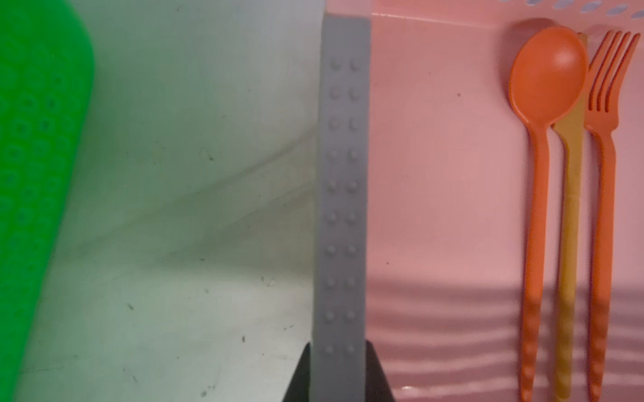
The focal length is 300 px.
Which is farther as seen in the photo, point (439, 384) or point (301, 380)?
point (439, 384)

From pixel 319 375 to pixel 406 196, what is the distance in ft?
0.323

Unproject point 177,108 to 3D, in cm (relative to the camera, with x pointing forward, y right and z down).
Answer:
(14.5, -6.7, -4.0)

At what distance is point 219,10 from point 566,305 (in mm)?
219

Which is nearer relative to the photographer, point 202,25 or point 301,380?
point 301,380

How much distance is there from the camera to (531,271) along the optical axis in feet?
0.483

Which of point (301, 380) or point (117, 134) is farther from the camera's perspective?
point (117, 134)

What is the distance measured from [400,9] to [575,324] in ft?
0.571

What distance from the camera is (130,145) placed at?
0.468ft

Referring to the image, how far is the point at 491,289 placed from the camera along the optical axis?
0.488 feet

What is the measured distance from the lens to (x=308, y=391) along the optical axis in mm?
74

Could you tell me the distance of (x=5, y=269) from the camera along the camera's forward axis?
0.374 ft

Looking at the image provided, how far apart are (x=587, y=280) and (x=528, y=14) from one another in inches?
5.18

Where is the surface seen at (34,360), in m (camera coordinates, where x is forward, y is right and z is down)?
(0.137, -0.118, 0.061)

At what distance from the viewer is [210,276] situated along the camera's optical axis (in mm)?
144

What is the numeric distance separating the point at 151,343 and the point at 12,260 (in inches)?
2.29

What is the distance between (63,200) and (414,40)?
6.80 inches

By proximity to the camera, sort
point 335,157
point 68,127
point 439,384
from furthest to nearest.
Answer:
point 439,384 > point 68,127 > point 335,157

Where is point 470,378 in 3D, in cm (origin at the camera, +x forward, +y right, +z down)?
(14.8, 7.2, 8.0)

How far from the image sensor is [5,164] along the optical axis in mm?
102

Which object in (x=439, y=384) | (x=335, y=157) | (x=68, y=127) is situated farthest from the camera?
(x=439, y=384)

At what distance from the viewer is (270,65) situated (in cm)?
14.9

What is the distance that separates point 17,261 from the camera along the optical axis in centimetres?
11.8
